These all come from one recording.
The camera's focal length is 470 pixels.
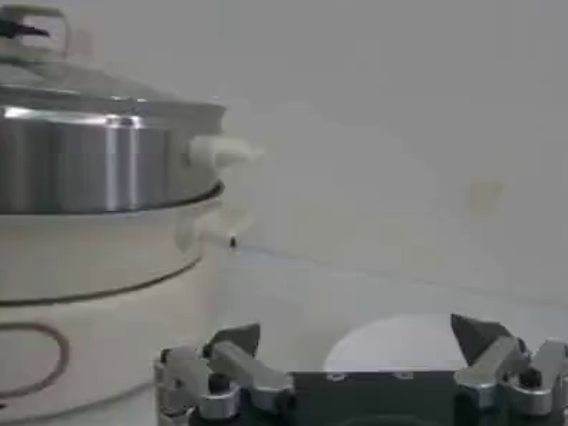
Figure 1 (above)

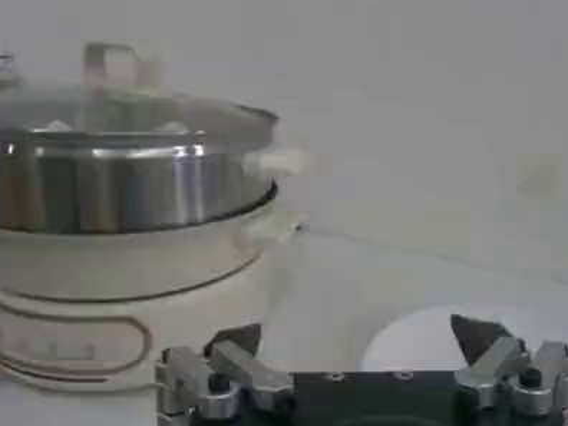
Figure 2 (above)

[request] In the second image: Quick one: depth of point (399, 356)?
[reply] Approximately 43.2 cm.
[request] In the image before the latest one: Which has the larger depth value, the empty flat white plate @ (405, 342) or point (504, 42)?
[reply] Point (504, 42) sits farther back.
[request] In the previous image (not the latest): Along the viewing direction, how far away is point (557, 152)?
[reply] Roughly 58.7 cm from the viewpoint.
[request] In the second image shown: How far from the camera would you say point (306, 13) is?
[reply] Approximately 69.9 cm.
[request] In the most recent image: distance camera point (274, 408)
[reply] Looks like 12.4 cm.
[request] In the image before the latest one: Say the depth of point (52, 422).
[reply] Roughly 33.7 cm from the viewpoint.
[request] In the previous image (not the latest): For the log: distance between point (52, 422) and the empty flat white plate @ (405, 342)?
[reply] That's roughly 30.0 cm.
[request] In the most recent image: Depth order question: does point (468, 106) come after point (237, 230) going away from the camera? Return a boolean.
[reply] true
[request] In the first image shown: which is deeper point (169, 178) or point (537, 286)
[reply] Looks like point (537, 286).
